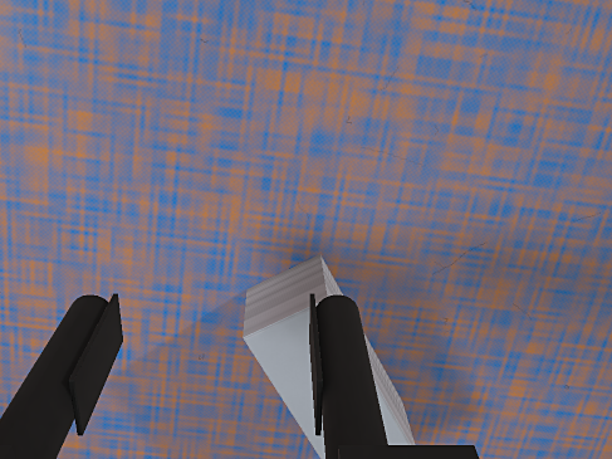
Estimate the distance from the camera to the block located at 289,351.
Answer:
Its depth is about 0.18 metres.
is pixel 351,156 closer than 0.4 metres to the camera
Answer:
Yes
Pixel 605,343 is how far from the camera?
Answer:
I'd estimate 0.22 metres.
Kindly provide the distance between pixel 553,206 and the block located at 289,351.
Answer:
Roughly 0.10 metres in a straight line.
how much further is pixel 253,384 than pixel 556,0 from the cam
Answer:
Pixel 253,384 is farther by 0.05 metres.
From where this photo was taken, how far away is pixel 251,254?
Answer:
About 0.20 metres.
